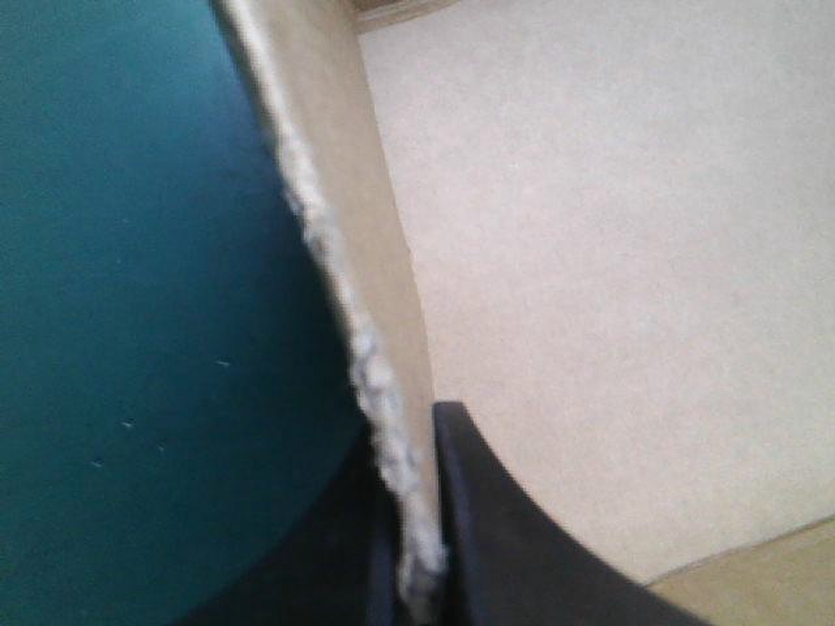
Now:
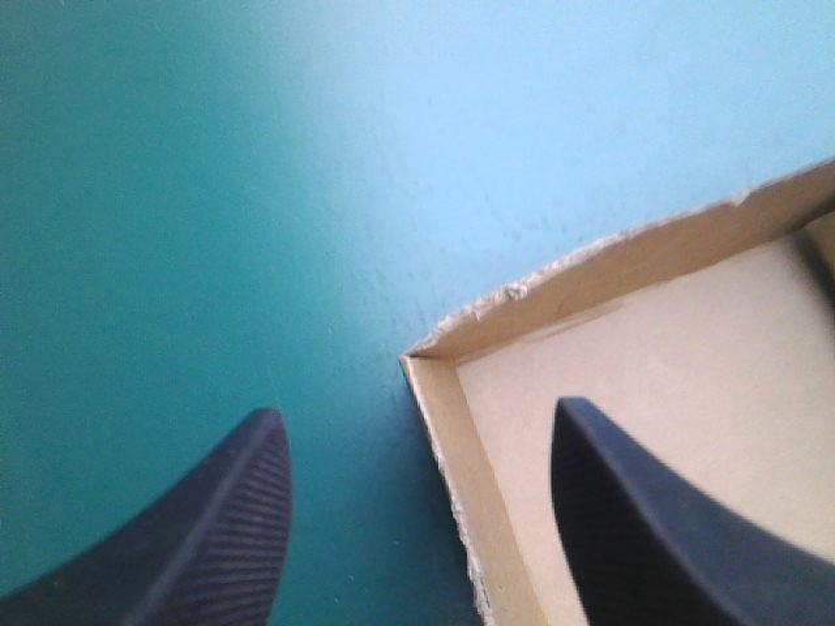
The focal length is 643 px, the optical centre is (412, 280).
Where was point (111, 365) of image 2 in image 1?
out of view
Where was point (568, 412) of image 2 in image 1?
on the gripper
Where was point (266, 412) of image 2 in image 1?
on the gripper
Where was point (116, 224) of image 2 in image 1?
out of view
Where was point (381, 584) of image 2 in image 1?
[174, 475]
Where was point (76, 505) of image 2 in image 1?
out of view
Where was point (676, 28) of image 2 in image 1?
out of view
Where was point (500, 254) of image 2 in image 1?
out of view
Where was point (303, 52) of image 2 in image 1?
out of view
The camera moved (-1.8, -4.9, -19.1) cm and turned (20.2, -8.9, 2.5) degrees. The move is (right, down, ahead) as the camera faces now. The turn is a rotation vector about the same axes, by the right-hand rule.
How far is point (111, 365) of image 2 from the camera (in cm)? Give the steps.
Same point in image 1: out of view, so can't triangulate
Depth by eye ≈ 37.6 cm
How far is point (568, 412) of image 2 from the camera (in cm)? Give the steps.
Same point in image 1: it moves with the camera, so can't triangulate
Depth by eye ≈ 10.9 cm
